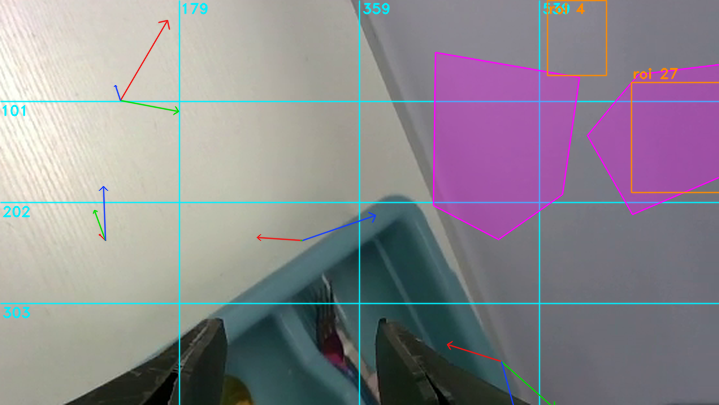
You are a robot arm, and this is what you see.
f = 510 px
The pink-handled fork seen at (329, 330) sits 29 centimetres from the gripper's fingertips.
